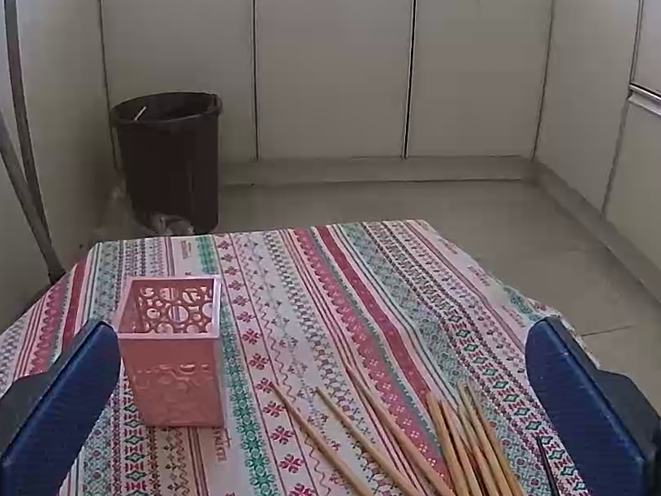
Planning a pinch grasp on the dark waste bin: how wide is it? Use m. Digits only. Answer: 0.218
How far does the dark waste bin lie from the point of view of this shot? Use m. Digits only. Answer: 1.000
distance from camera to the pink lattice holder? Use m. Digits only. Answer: 0.336
